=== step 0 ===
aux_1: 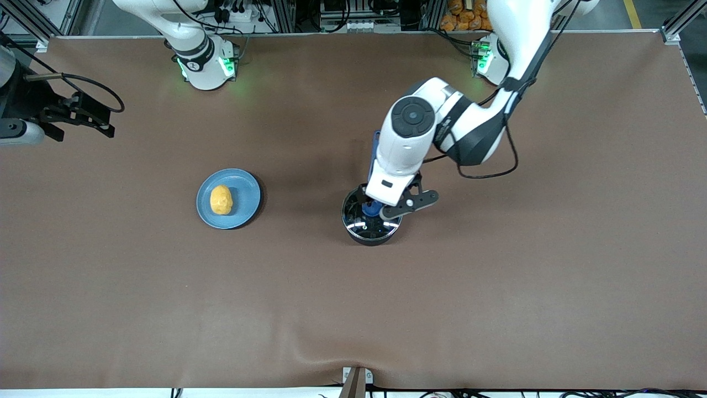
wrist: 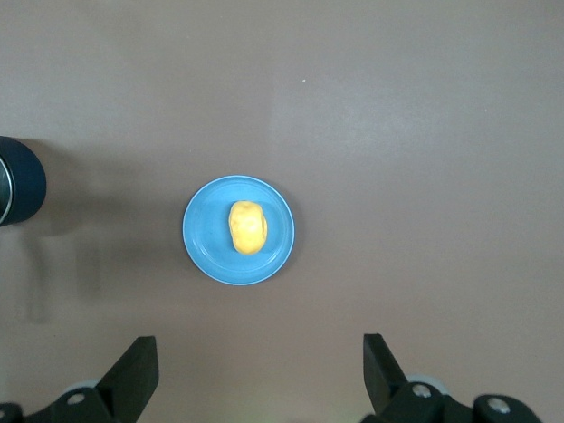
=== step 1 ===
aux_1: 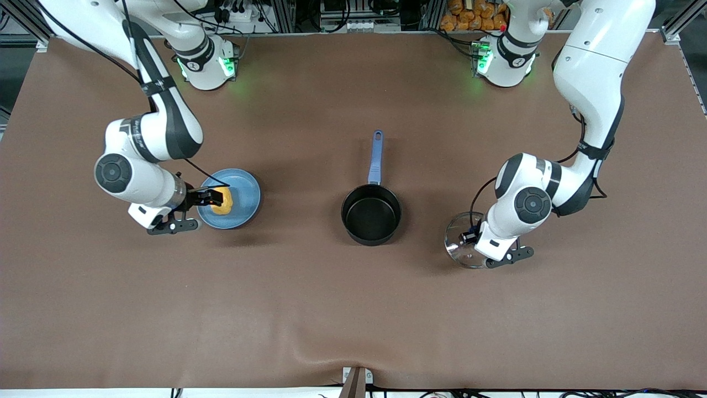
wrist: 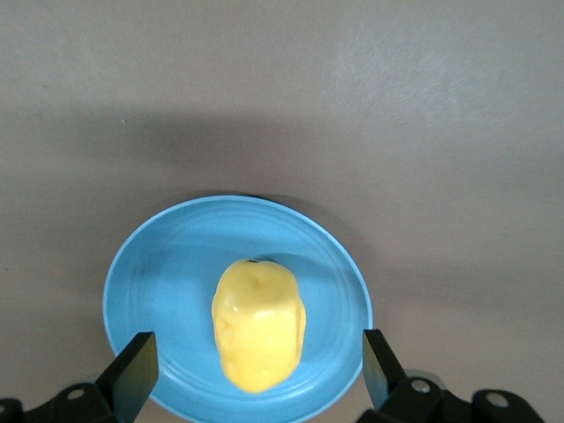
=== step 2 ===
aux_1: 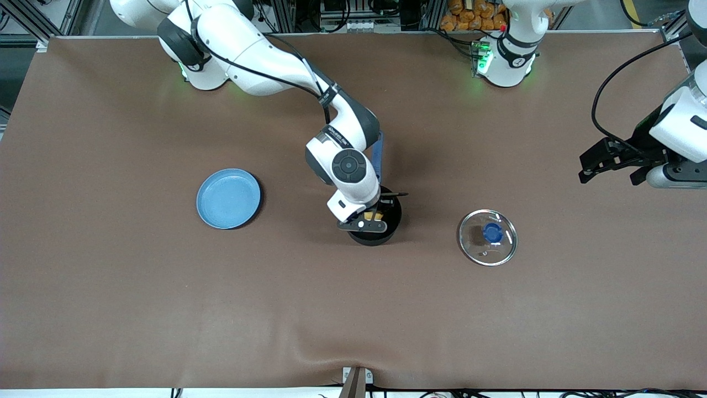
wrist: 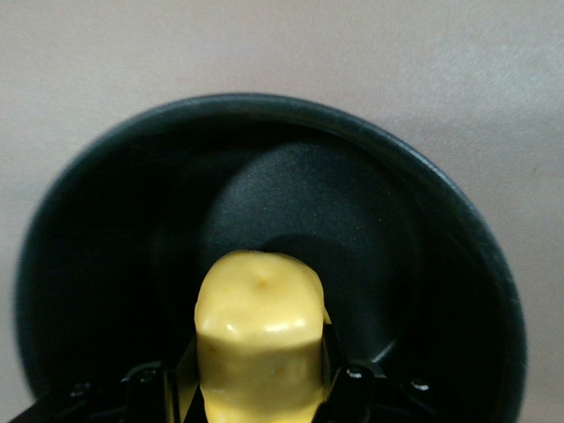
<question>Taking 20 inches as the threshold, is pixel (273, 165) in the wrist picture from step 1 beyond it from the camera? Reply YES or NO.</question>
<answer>NO</answer>
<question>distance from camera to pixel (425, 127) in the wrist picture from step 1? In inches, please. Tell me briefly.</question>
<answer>Roughly 9.0 inches.</answer>
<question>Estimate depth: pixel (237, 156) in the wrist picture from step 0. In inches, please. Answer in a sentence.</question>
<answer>It's roughly 24.4 inches from the lens.</answer>
